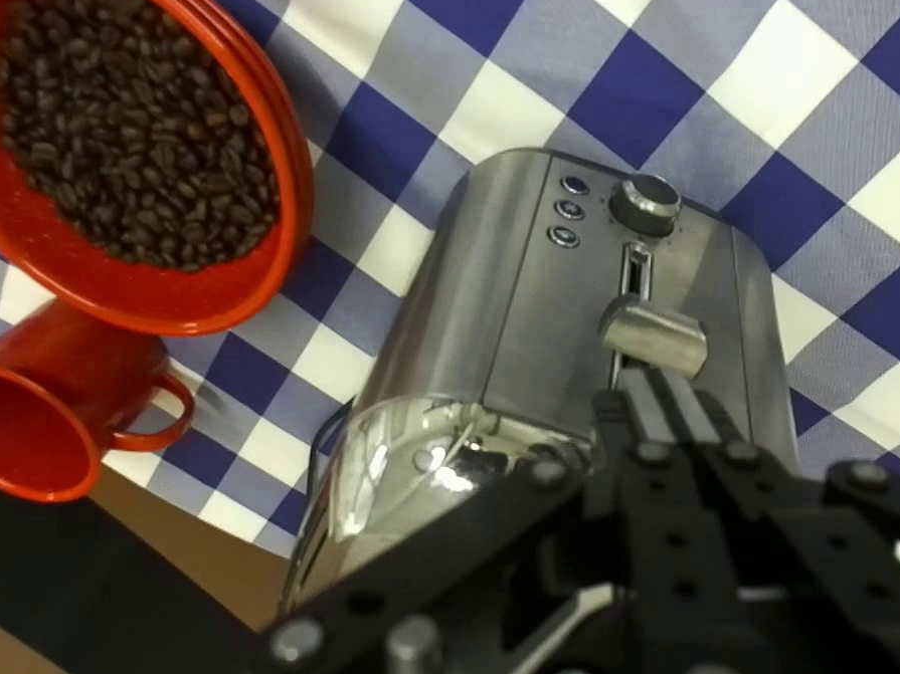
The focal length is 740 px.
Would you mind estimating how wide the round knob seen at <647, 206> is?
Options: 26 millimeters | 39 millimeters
26 millimeters
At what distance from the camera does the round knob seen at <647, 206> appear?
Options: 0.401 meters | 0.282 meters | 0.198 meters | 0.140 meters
0.282 meters
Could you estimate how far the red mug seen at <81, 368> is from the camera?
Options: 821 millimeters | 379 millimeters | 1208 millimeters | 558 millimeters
379 millimeters
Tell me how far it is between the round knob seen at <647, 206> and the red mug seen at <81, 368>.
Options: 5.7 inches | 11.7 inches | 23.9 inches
11.7 inches
